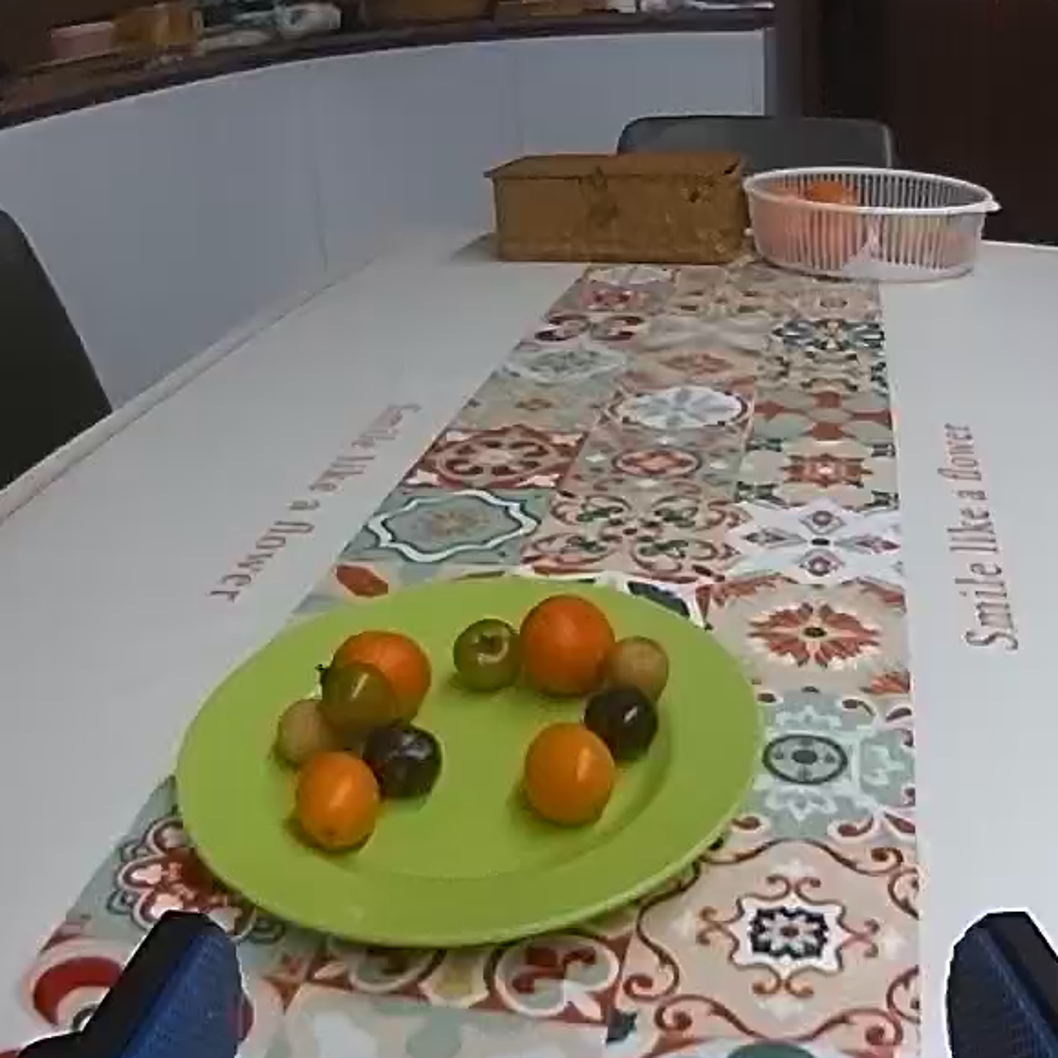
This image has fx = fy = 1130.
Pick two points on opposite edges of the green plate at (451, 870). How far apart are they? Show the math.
Actual span ≈ 21.5 cm
Opposite edges: (182, 819), (756, 704)
Span in the image = √((756 - 182)² + (819 - 704)²) = 585 px
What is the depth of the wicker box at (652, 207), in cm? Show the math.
Actual span ≈ 25.7 cm
Opposite edges: (496, 207), (744, 207)
Span in the image = 744 - 496 = 248 px
Depth = focal length × actual span / span in the image = 1130 × 25.7 / 248 = 117.1 cm
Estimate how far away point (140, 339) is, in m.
1.577
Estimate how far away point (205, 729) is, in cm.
42.3
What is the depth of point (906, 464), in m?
0.656
